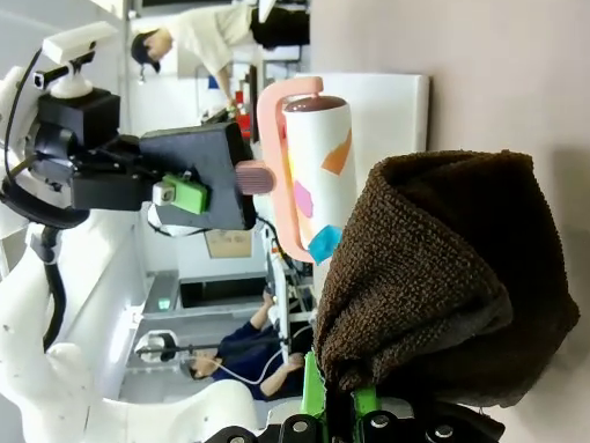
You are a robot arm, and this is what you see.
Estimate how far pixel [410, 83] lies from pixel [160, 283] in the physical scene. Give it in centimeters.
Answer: 556.5 cm
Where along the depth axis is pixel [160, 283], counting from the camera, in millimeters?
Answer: 5448 mm
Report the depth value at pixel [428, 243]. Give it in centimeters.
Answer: 11.0 cm
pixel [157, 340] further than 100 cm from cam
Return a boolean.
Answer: true
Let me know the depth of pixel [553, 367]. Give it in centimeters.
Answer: 17.4 cm
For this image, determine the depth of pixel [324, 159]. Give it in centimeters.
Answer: 27.1 cm
